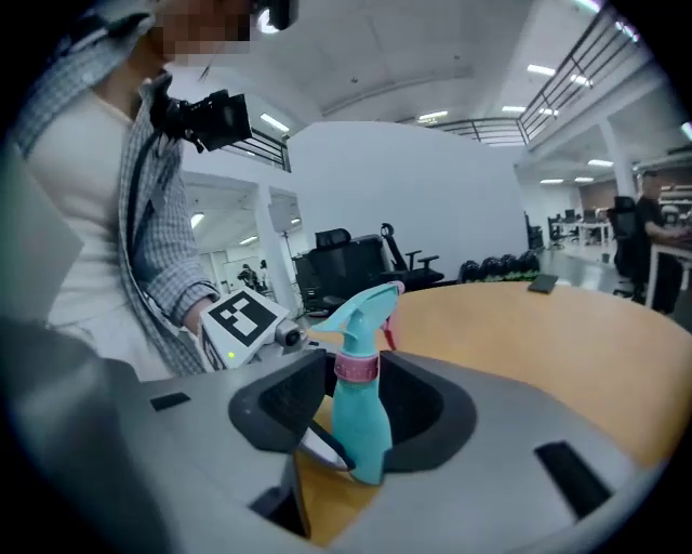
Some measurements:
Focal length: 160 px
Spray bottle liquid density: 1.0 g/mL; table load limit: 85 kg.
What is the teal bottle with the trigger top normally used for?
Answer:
It is normally used for spraying liquid, such as water or cleaner.
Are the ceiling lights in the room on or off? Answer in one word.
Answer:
On
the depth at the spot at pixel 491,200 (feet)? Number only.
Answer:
6.1
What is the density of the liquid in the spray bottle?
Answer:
The liquid in the spray bottle has a density of 1.0 g/mL.
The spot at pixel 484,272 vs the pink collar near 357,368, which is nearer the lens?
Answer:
pink collar near 357,368
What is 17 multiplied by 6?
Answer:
It is 102.
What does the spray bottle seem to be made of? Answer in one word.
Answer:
Plastic
